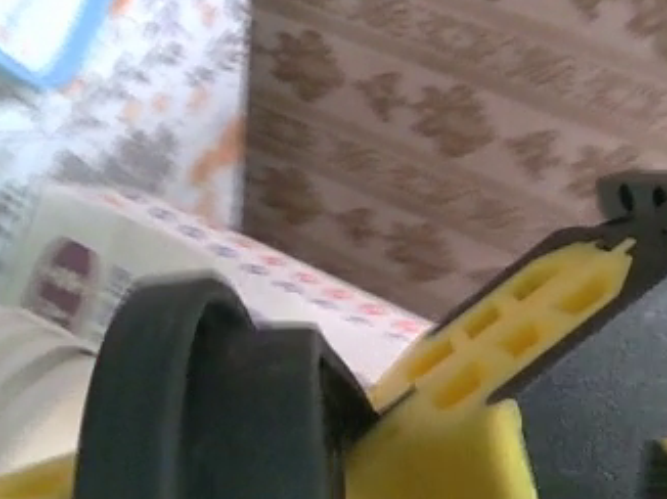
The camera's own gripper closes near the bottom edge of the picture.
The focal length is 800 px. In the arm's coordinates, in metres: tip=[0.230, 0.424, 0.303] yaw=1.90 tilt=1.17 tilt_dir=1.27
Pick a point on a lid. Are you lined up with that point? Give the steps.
Lid: at (209, 485)
Going straight down, the gripper lands at: (321, 441)
Offset right in the image: about -0.012 m
Offset up in the image: about 0.018 m, after correcting for the viewing angle (in raw pixels, the point is below the landing spot)
Image right, in the arm's axes = (cos(yaw), sin(yaw)) = (cos(1.90), sin(1.90)) = (-0.323, 0.946)
Image up, in the arm's axes = (-sin(yaw), cos(yaw)) = (-0.946, -0.323)
Move = offset right * image right + offset up * image up = -0.012 * (-0.323, 0.946) + 0.018 * (-0.946, -0.323) = (-0.013, -0.017) m
Goal = tip + move = (0.230, 0.424) + (-0.013, -0.017) = (0.217, 0.407) m
Length of the move = sqrt((-0.013)^2 + (-0.017)^2) = 0.021 m
Lined up (within 0.02 m)? 0.021 >= 0.02, so no
